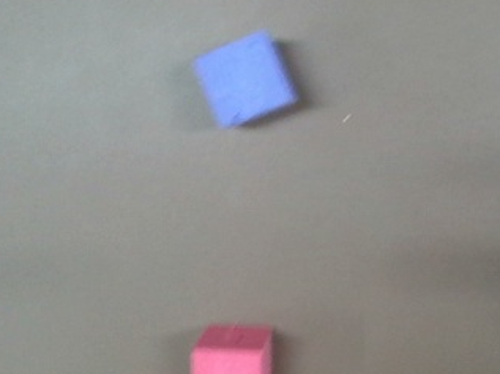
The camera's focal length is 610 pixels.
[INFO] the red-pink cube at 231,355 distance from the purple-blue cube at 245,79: 9.0 inches
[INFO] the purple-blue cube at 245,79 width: 2.6 inches
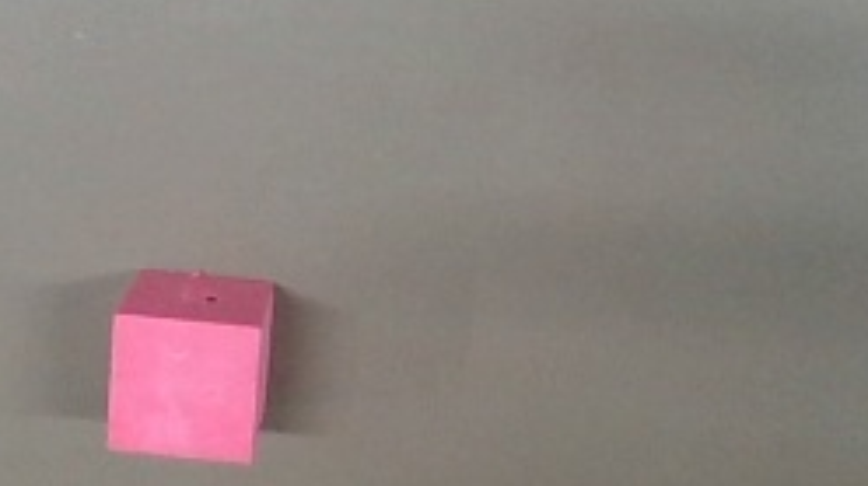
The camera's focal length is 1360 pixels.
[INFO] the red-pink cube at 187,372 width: 2.4 inches
